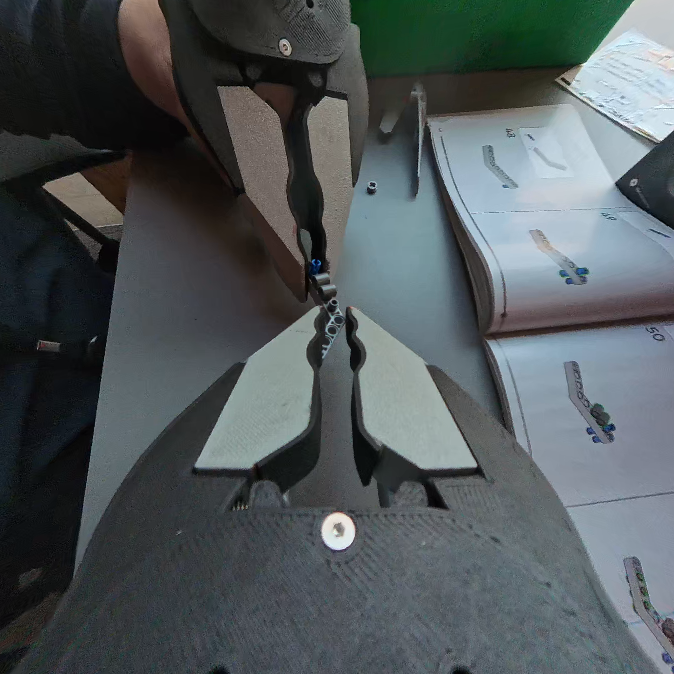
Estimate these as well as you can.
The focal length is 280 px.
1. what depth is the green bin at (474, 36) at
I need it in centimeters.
22.6 cm.
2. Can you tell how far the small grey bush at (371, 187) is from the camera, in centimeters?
21.0 cm.
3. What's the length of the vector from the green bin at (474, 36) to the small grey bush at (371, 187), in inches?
6.1 in.
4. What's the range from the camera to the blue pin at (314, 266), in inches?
6.1 in.
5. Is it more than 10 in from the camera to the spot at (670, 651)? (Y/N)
N.
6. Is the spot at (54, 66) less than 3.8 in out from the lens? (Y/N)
N.
